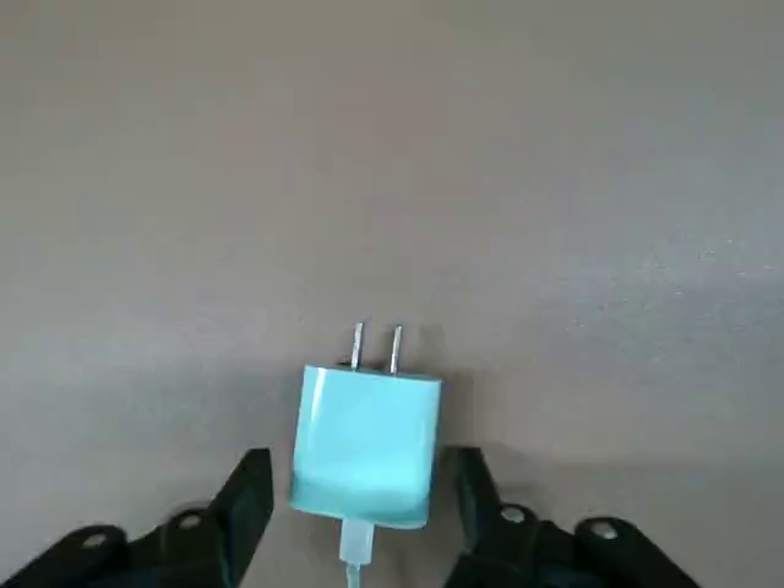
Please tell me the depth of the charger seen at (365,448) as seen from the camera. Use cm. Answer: Approximately 14 cm
